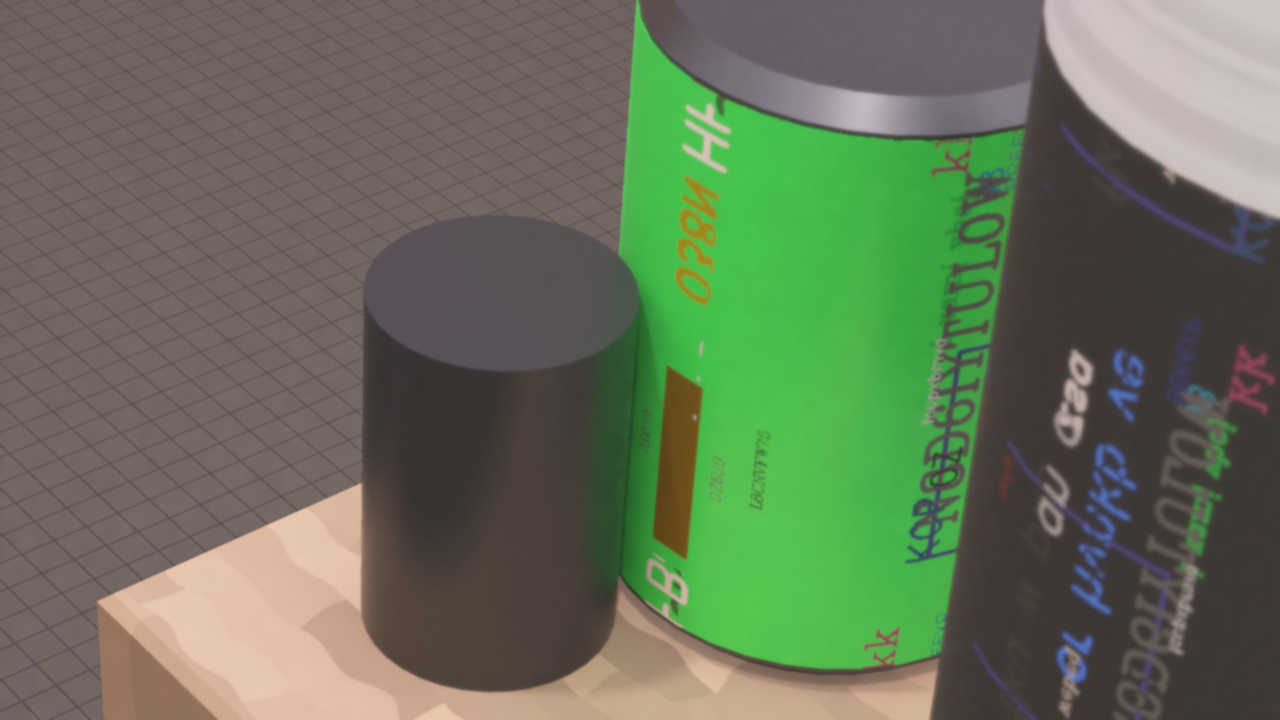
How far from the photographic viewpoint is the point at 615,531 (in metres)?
0.48

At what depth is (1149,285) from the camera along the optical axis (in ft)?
1.10

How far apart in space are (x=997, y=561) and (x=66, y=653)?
139.4 centimetres

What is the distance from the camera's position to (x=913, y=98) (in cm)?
42.4

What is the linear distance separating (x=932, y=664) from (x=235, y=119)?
69.18 inches

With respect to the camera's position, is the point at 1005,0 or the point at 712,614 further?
the point at 712,614

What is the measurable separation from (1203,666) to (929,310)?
0.332 ft

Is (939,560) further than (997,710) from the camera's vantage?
Yes

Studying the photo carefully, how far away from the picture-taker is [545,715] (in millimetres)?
476

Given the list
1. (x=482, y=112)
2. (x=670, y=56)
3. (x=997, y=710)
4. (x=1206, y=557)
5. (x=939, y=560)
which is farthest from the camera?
(x=482, y=112)

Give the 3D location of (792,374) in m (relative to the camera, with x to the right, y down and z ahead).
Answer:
(0.023, 0.002, 0.450)

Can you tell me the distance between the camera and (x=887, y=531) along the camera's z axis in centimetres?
46.6

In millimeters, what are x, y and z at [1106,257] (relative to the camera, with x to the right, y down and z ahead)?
(53, -12, 339)

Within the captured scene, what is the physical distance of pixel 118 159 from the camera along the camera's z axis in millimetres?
2144

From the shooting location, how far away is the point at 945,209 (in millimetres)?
432

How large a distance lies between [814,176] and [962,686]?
0.08 metres

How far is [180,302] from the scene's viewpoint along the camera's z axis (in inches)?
78.89
